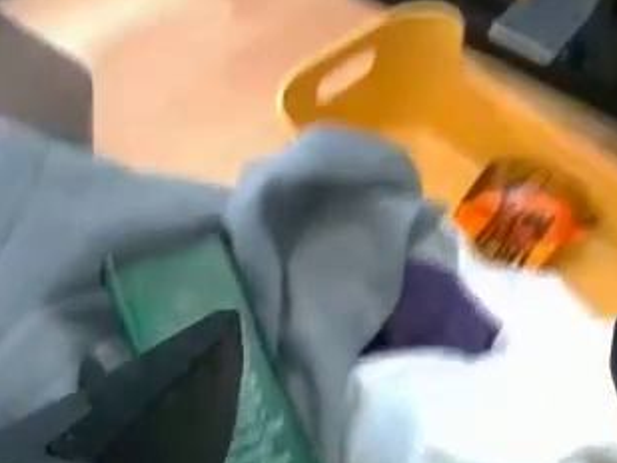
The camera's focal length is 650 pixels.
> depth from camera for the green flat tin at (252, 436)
About 5.2 in.
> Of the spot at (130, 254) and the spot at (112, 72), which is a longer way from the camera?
Farther: the spot at (112, 72)
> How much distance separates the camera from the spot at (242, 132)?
The spot at (242, 132) sits about 15.5 in away.
